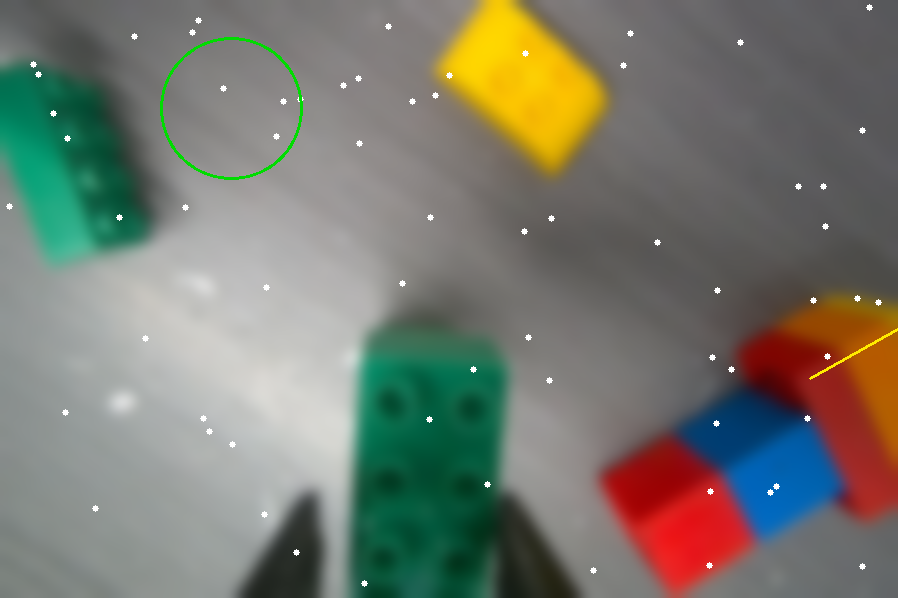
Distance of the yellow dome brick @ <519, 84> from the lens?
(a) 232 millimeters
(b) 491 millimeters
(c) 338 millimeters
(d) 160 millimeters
d
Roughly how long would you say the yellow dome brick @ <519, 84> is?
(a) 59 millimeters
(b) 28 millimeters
a
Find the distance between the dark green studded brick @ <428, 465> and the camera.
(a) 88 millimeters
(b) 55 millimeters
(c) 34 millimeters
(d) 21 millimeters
a
